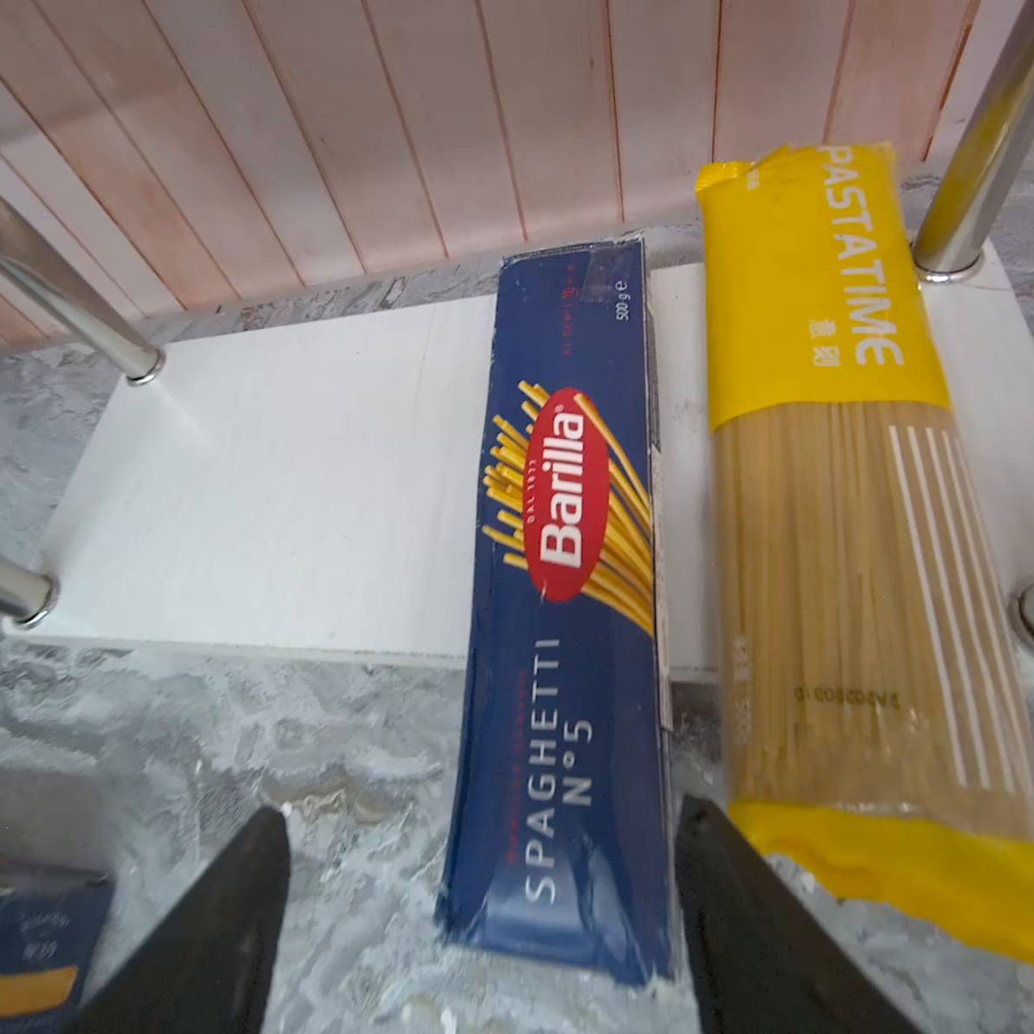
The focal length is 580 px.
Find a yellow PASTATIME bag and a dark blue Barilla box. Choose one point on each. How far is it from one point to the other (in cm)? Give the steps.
Yellow PASTATIME bag: pixel (849, 537), depth ≈ 19.3 cm
Dark blue Barilla box: pixel (566, 582), depth ≈ 20.3 cm
Gap across the image ≈ 9.4 cm
Depth gap = 20.3 - 19.3 = 1.0 cm
Distance = √(gap across the image² + depth gap²) = √(9.4² + 1.0²) = 9.5 cm
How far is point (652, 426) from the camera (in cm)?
23.1
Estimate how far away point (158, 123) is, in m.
0.435
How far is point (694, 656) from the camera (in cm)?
21.8
